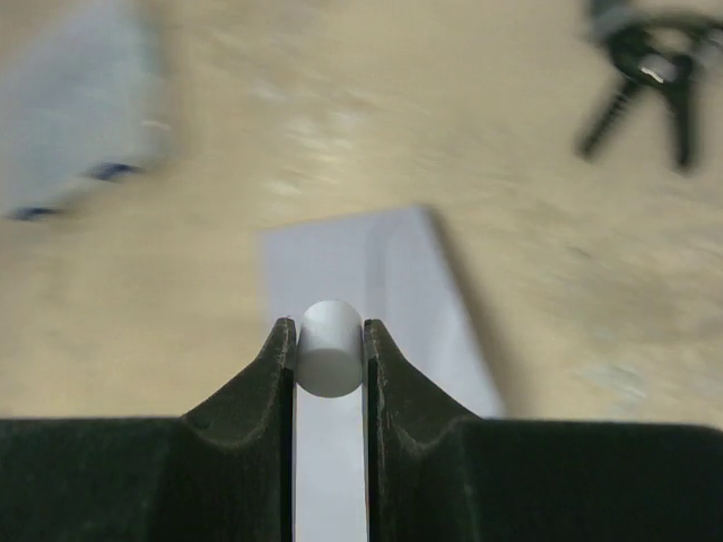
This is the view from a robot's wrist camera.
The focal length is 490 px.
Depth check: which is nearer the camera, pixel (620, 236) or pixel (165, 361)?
pixel (620, 236)
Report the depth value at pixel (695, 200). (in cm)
approximately 23.2 cm
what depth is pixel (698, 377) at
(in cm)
approximately 23.2 cm
